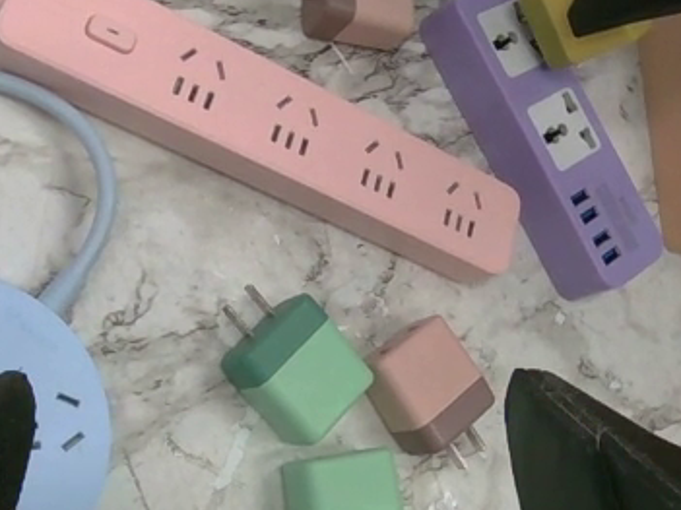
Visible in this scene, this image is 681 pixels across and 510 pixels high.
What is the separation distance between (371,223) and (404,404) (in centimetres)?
7.6

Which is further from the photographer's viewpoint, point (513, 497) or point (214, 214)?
point (513, 497)

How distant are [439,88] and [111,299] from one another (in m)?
0.194

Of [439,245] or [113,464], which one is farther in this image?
[439,245]

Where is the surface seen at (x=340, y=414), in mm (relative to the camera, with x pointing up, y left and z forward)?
(-61, 0, 323)

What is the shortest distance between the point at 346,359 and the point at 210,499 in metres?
0.075

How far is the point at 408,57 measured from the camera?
1.345ft

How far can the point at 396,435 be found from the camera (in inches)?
13.87

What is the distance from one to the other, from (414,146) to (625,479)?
0.906ft

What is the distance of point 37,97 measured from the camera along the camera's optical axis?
31.0cm

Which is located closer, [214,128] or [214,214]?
[214,128]

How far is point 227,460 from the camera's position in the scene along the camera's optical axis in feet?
1.060

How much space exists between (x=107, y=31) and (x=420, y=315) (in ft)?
0.584

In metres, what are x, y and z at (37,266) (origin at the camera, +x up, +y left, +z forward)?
(-0.004, 0.112, 0.306)

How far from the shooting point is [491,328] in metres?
0.397

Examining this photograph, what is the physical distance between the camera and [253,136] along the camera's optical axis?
1.077ft

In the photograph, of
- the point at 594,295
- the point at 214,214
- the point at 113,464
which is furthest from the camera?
the point at 594,295

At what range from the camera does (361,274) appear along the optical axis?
0.371 m

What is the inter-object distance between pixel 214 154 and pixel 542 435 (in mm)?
226

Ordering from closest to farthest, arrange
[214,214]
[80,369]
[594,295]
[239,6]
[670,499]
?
[670,499] → [80,369] → [214,214] → [239,6] → [594,295]

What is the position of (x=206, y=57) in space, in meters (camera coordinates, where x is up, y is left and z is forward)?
(0.076, 0.052, 0.327)

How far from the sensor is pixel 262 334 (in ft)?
1.044

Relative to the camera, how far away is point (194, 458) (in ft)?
1.041
